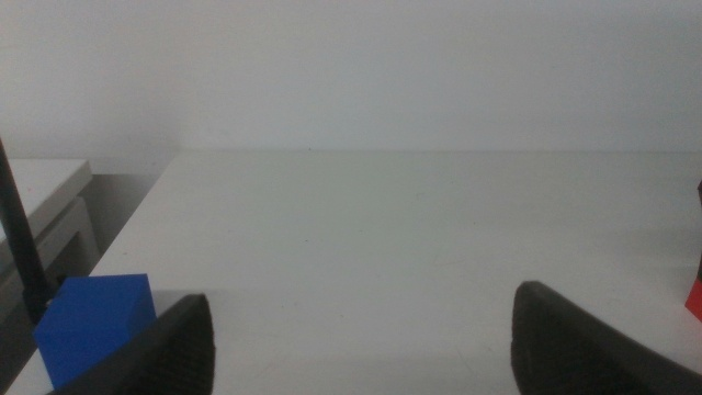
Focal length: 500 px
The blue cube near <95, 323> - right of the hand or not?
Nope
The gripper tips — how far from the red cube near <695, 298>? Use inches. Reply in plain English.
The straight-line distance between the gripper tips and the red cube near <695, 298> is 14.3 in.
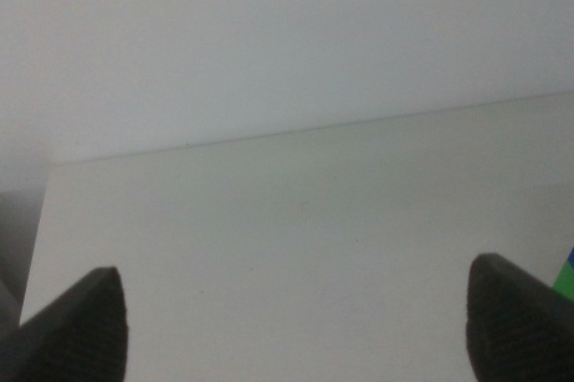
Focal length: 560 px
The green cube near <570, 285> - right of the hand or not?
Yep
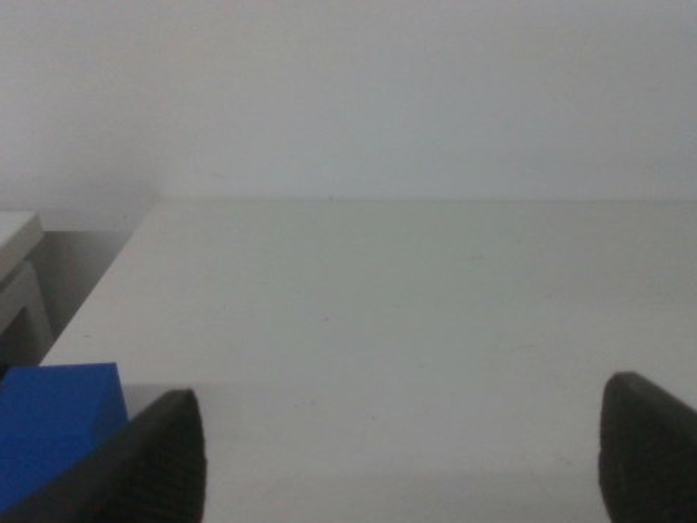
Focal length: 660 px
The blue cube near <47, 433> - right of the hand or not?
Nope
